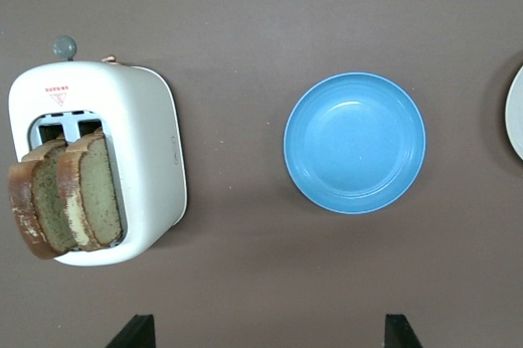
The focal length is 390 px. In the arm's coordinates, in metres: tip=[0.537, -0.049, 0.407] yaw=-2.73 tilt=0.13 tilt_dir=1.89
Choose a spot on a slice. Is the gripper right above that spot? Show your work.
Slice: at (36, 205)
Going straight down, the gripper lands at: (291, 158)
Gap right in the picture ≈ -0.227 m
Gap up in the picture ≈ -0.001 m
Picture right, in the arm's axes = (cos(yaw), sin(yaw)) = (cos(-2.73), sin(-2.73)) = (-0.916, -0.400)
Picture up, in the arm's axes = (-sin(yaw), cos(yaw)) = (0.400, -0.916)
Move = gap right × picture right + gap up × picture up = -0.227 × (-0.916, -0.400) + (-0.001) × (0.400, -0.916) = (0.208, 0.092) m
Goal = tip + move = (0.537, -0.049) + (0.208, 0.092) = (0.745, 0.043) m
Distance to move = √(0.208² + 0.092²) = 0.227 m
Lined up (within 0.02 m)? 0.227 ≥ 0.02, so no
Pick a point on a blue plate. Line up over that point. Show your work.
Blue plate: at (354, 136)
Going straight down, the gripper lands at: (291, 158)
Gap right in the picture ≈ 0.090 m
Gap up in the picture ≈ 0.029 m
Picture right, in the arm's axes = (cos(yaw), sin(yaw)) = (cos(-2.73), sin(-2.73)) = (-0.916, -0.400)
Picture up, in the arm's axes = (-sin(yaw), cos(yaw)) = (0.400, -0.916)
Move = gap right × picture right + gap up × picture up = 0.090 × (-0.916, -0.400) + 0.029 × (0.400, -0.916) = (-0.071, -0.063) m
Goal = tip + move = (0.537, -0.049) + (-0.071, -0.063) = (0.466, -0.112) m
Distance to move = √((-0.071)² + (-0.063)²) = 0.095 m
Lined up before the move (within 0.02 m)? 0.095 ≥ 0.02, so no
